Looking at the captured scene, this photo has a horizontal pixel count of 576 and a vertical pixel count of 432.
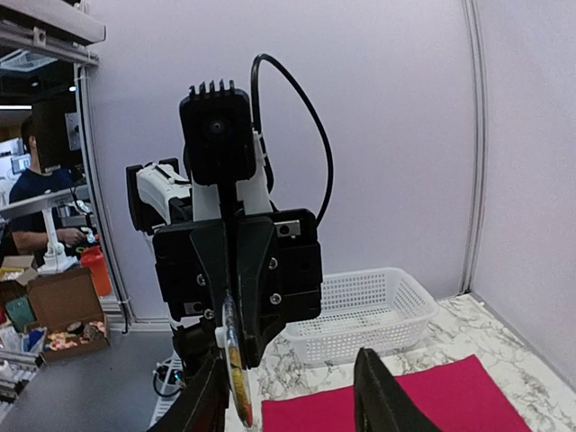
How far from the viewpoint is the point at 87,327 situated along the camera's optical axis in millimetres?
714

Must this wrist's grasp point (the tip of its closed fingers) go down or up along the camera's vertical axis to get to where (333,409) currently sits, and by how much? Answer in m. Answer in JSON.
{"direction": "down", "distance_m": 0.308}

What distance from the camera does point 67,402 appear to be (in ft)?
1.559

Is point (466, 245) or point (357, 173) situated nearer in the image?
point (357, 173)

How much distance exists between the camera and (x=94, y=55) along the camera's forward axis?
59.7 centimetres

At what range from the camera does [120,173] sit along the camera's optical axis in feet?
2.290

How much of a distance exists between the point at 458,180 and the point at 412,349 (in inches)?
18.69

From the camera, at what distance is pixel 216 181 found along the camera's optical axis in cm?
16.5

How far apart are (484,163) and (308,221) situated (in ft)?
2.600

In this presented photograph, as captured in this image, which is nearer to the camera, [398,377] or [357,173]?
[398,377]

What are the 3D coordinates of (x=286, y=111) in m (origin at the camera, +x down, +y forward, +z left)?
(-0.237, 0.690, -0.014)

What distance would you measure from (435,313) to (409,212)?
0.988 ft

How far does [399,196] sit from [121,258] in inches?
29.83

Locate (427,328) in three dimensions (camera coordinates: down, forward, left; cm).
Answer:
(28.5, 67.7, -36.4)

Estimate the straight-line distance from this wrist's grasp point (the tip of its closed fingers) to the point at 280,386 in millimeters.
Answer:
555

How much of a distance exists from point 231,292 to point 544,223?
0.734 meters

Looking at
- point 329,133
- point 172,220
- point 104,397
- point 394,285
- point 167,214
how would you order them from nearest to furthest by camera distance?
point 172,220 → point 167,214 → point 104,397 → point 329,133 → point 394,285

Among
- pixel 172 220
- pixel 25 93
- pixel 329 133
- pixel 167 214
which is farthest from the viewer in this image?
pixel 25 93

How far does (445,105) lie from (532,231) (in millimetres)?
392

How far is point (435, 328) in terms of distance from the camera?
2.212 ft

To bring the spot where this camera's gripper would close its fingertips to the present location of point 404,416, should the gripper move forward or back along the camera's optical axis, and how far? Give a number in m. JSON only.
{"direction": "back", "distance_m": 0.036}

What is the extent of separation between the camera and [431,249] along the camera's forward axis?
824 millimetres

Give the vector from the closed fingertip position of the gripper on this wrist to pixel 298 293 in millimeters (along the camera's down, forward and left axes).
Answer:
(-2, 95, -10)

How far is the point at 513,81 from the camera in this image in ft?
1.841

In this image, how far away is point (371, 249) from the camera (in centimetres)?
80.8

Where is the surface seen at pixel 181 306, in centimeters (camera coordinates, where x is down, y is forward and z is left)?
(5.9, 18.5, 6.3)

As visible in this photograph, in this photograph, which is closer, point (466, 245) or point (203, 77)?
point (203, 77)
